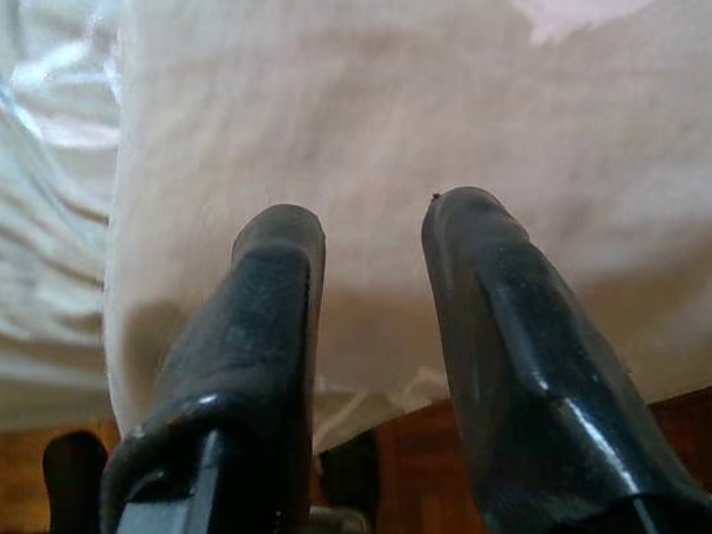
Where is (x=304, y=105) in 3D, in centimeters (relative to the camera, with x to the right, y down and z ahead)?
(-1.5, -4.8, 15.8)

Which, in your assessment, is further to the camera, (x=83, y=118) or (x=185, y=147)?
(x=83, y=118)

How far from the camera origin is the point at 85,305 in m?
0.25

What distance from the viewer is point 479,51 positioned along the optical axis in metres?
0.16

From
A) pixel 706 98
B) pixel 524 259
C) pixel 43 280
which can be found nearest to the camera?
pixel 524 259

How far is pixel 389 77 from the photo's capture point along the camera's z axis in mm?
158

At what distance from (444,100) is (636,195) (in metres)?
0.06

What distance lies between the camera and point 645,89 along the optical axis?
0.488 feet

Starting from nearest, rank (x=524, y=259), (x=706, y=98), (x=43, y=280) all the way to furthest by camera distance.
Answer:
1. (x=524, y=259)
2. (x=706, y=98)
3. (x=43, y=280)

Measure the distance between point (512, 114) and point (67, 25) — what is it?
0.22 metres

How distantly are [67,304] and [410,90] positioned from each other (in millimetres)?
190

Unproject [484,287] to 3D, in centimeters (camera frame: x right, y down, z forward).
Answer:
(1.6, 0.3, 6.7)

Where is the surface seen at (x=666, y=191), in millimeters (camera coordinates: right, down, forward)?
(87, -21, 146)

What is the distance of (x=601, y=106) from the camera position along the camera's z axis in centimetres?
15.1

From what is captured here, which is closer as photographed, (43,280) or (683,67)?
(683,67)

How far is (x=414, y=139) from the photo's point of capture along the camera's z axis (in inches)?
6.15

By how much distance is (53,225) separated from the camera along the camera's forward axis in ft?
0.83

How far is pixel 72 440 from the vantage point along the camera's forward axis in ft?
2.44

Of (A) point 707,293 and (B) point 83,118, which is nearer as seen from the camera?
(A) point 707,293

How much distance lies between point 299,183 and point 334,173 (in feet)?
0.04

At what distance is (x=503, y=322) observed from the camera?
0.200ft

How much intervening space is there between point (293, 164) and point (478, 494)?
110 mm
